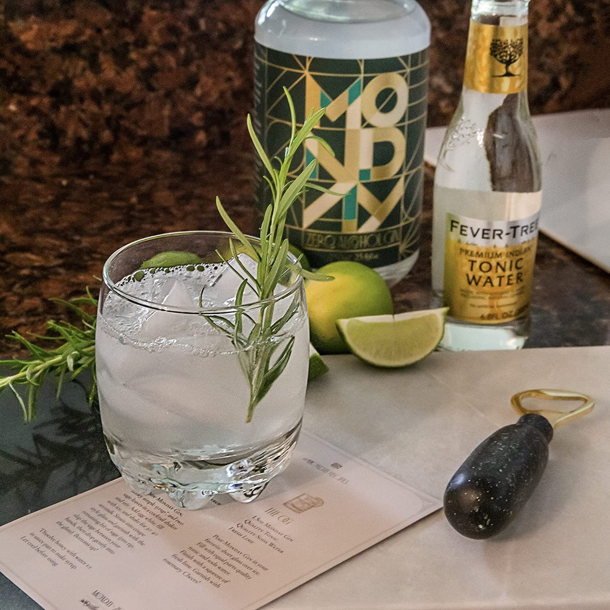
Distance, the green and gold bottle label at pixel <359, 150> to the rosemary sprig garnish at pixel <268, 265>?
About 19.4 cm, straight-line.
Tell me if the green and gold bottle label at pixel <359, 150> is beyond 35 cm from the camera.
yep
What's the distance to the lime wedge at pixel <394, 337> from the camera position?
Maybe 70.1 cm.
